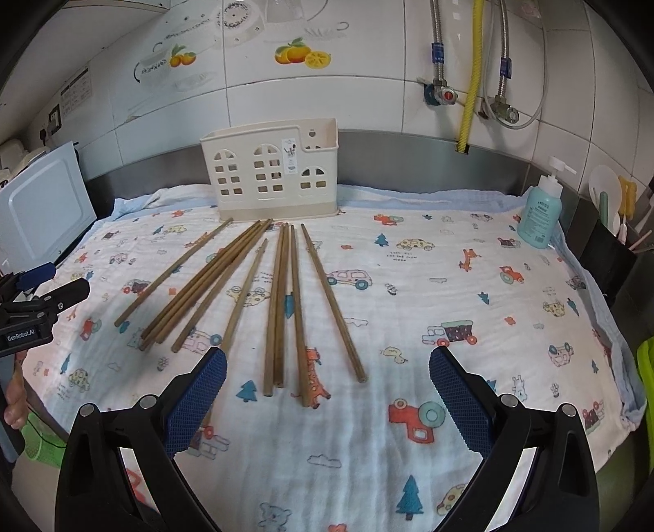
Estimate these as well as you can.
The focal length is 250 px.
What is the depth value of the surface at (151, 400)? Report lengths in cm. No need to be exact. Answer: 6
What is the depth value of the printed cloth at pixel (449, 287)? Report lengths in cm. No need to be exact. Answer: 25
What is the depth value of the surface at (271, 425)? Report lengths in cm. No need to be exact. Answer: 16
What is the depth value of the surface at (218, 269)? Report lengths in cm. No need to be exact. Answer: 28
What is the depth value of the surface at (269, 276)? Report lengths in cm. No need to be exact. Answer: 27
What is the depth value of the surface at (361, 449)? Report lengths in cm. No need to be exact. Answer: 14
